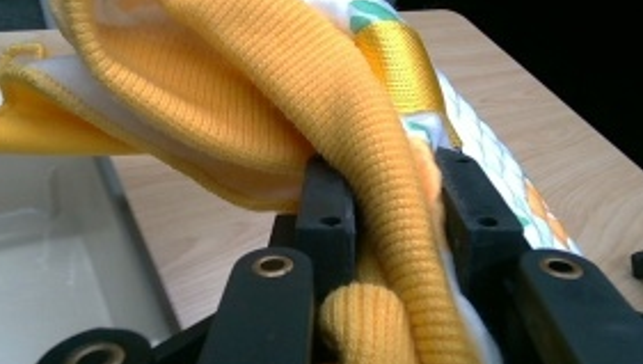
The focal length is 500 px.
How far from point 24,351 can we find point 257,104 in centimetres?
21.2

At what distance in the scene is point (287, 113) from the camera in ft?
0.31

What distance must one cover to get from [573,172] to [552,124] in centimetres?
7.1

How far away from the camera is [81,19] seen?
9.1cm

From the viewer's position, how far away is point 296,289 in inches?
2.65

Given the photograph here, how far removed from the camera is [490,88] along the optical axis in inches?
21.04

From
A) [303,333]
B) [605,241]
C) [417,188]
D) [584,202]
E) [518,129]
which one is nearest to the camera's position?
[303,333]

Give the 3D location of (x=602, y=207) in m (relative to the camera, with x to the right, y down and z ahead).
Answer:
(0.259, 0.023, 0.446)

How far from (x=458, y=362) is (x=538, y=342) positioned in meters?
0.01

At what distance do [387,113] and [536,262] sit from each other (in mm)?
36

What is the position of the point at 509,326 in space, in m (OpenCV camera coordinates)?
(0.028, 0.022, 0.075)

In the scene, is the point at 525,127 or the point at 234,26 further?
the point at 525,127

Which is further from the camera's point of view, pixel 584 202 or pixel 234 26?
pixel 584 202

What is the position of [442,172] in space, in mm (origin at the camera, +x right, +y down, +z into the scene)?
(23, -2, 94)

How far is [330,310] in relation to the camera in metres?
0.07

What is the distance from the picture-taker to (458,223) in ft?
0.26

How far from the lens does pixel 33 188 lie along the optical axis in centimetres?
27.6

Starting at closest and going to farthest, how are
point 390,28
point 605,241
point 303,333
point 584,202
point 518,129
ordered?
point 303,333 → point 390,28 → point 605,241 → point 584,202 → point 518,129

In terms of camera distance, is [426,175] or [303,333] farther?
[426,175]

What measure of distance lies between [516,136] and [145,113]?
453 millimetres

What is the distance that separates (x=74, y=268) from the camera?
27.2cm

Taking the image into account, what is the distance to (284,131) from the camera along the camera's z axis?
0.340 ft
